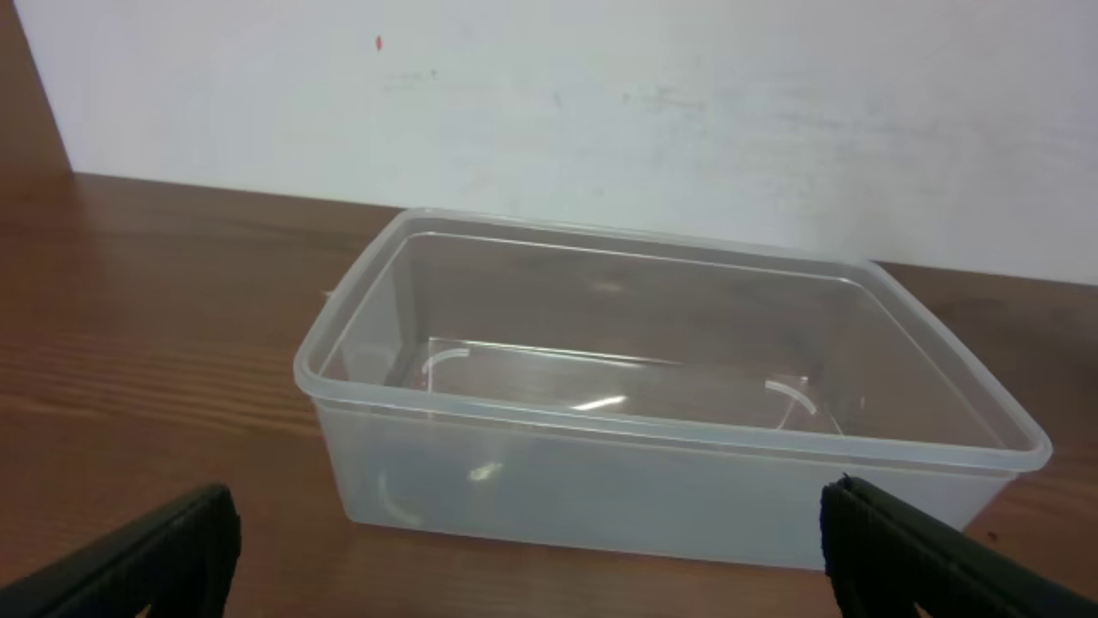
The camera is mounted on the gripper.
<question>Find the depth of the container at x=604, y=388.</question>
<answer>38.5 cm.</answer>
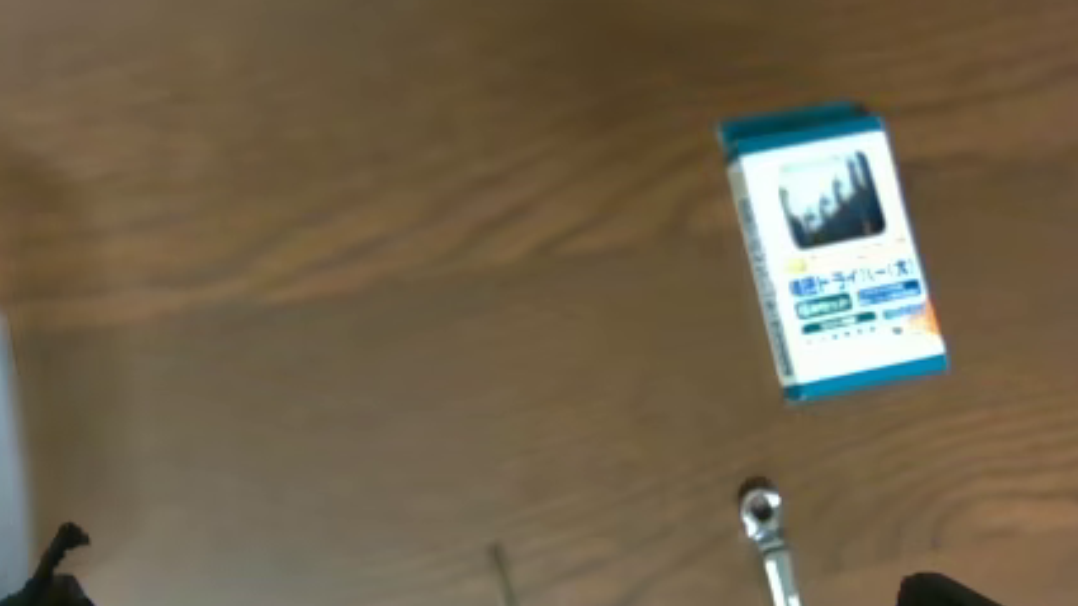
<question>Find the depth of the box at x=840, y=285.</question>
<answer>39.7 cm.</answer>
